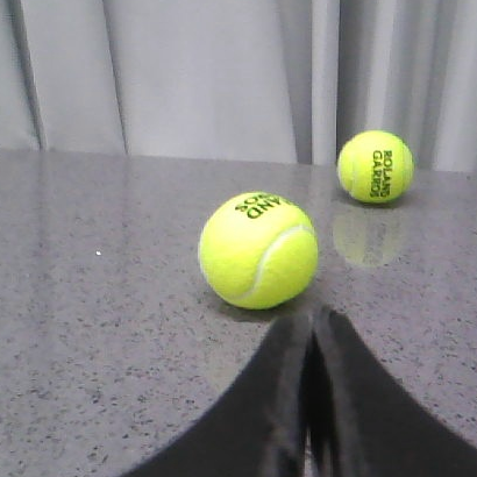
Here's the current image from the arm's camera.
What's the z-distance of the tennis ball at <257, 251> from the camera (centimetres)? 29.8 cm
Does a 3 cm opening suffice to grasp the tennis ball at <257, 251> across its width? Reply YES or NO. NO
